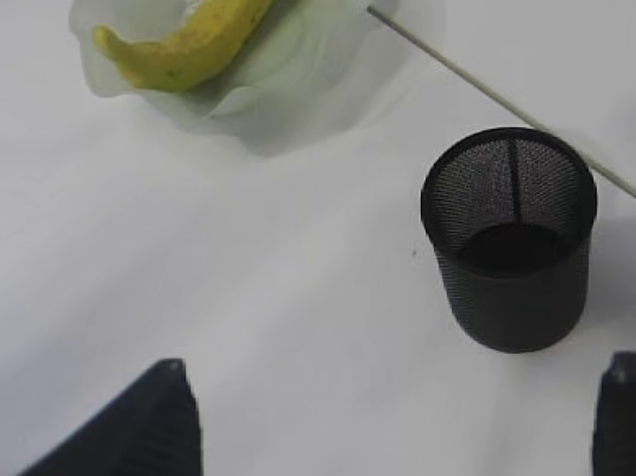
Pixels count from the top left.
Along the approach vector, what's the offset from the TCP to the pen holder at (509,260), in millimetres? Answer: 313 mm.
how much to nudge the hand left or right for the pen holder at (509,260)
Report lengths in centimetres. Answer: 7.5 cm right.
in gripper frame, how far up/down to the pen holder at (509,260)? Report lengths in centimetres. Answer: 14.7 cm down.
